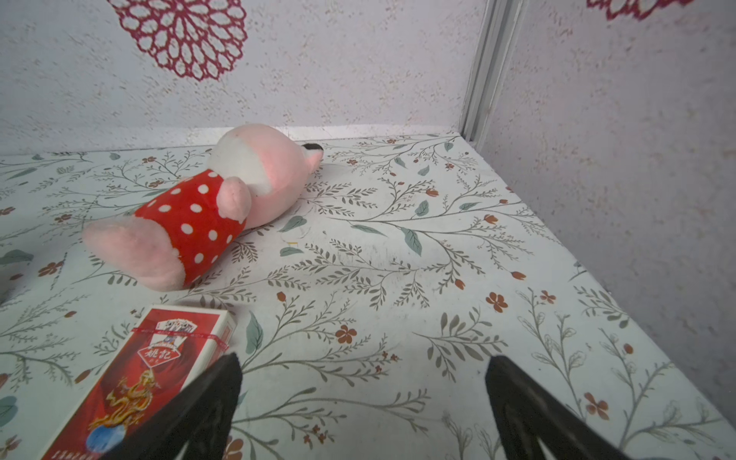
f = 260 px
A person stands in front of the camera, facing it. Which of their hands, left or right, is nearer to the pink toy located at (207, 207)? Right
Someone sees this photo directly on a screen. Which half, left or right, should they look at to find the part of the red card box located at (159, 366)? Left
